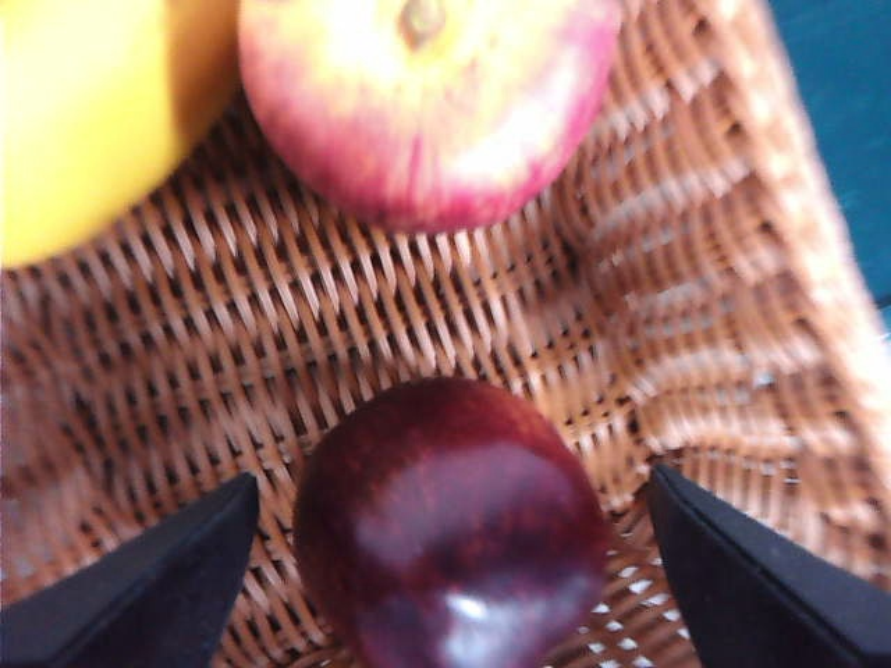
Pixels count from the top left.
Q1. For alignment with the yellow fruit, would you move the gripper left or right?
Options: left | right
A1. left

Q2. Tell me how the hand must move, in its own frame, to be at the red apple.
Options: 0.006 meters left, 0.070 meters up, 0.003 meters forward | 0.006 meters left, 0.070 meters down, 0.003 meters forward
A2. 0.006 meters left, 0.070 meters up, 0.003 meters forward

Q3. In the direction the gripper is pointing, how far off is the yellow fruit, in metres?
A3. 0.007 meters

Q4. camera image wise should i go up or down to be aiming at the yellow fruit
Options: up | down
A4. up

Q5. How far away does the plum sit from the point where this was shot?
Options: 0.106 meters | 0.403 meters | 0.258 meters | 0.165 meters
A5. 0.106 meters

